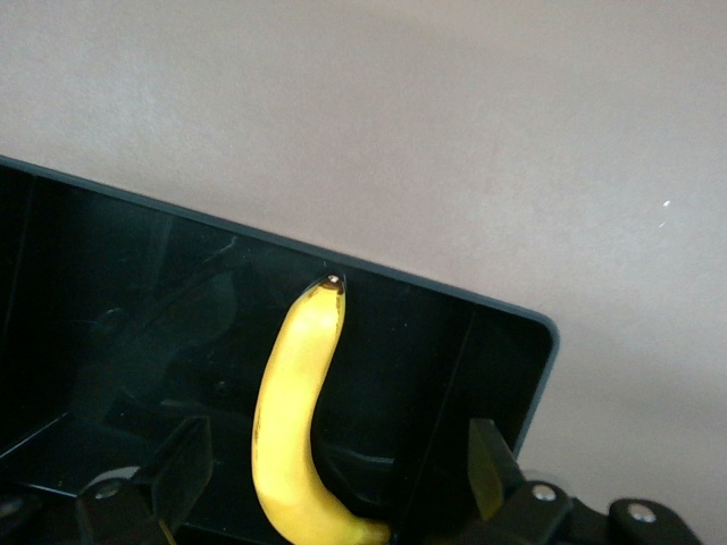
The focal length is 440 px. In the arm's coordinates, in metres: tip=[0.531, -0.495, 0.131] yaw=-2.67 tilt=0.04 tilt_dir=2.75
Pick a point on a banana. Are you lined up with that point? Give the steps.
Banana: at (303, 511)
Going straight down, the gripper lands at: (347, 346)
Error right in the picture: about -0.028 m
Error up in the picture: about -0.093 m
Picture right, in the arm's axes = (cos(yaw), sin(yaw)) = (cos(-2.67), sin(-2.67)) = (-0.891, -0.454)
Picture up, in the arm's axes = (-sin(yaw), cos(yaw)) = (0.454, -0.891)
Move = error right * picture right + error up * picture up = -0.028 * (-0.891, -0.454) + (-0.093) * (0.454, -0.891) = (-0.017, 0.096) m
Goal = tip + move = (0.531, -0.495) + (-0.017, 0.096) = (0.514, -0.399) m
Distance to move = sqrt((-0.017)^2 + 0.096^2) = 0.097 m
Lined up (within 0.02 m)? 0.097 >= 0.02, so no
